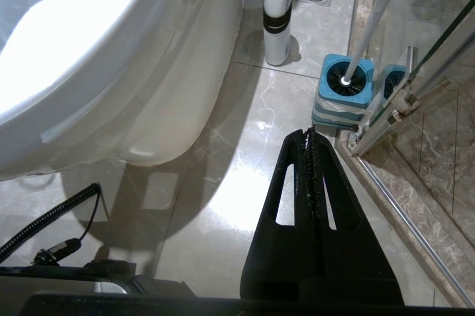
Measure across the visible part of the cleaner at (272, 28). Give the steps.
True span ≈ 5.7 cm
Opposite edges: (263, 28), (290, 28)
Span in pixels = 290 - 263 = 27 px
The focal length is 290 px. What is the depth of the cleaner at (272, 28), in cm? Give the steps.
Distance from the camera = focal length * true span / span in pixels = 290 * 5.7 / 27 = 61.2 cm
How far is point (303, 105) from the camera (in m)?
0.707
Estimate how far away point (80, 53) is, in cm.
28.6
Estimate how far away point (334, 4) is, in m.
0.788
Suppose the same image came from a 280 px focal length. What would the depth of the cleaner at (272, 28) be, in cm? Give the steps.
Distance from the camera = focal length * true span / span in pixels = 280 * 5.7 / 27 = 59.1 cm
